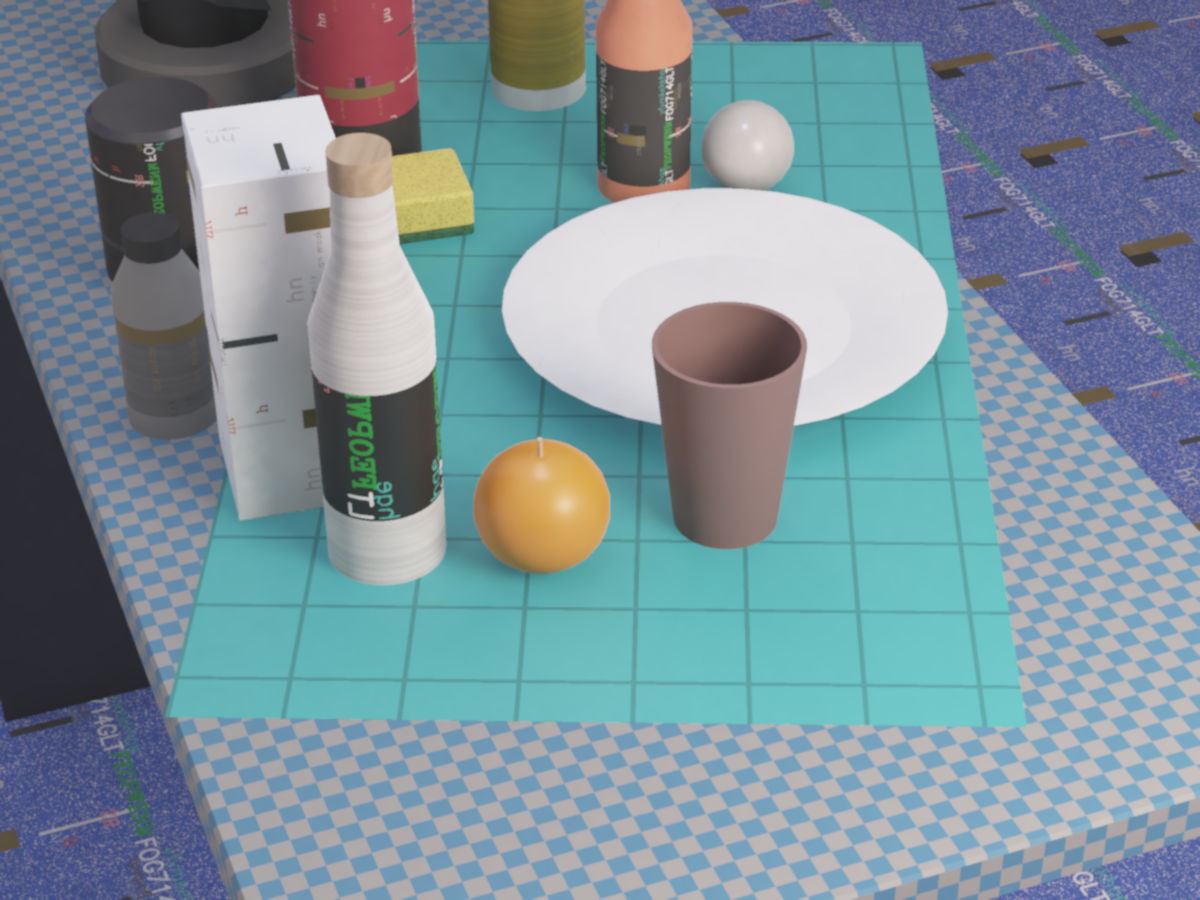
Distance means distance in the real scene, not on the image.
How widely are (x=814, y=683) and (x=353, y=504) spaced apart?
9.46 inches

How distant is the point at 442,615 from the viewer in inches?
50.39

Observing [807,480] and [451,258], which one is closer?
[807,480]

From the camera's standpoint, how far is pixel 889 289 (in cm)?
149.3

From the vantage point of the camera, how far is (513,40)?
1.667m

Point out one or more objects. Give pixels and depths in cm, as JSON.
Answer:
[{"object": "plate", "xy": [719, 252], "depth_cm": 154.1}, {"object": "bottle", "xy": [162, 332], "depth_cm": 136.1}]

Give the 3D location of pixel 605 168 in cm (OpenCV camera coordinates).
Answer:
(0.3, -17.2, 159.0)

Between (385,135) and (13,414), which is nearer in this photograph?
(385,135)

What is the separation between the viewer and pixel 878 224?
1539 millimetres

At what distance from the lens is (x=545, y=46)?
166.6 cm

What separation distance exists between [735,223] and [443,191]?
175mm

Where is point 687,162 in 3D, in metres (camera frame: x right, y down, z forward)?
(0.053, -0.176, 1.594)

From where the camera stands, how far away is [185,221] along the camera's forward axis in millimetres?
1484

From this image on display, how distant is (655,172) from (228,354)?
386mm

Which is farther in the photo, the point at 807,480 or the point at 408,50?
the point at 408,50

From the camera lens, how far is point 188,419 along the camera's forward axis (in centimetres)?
139.7

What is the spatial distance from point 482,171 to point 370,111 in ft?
0.273

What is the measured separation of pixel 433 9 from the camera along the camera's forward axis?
1.812 metres
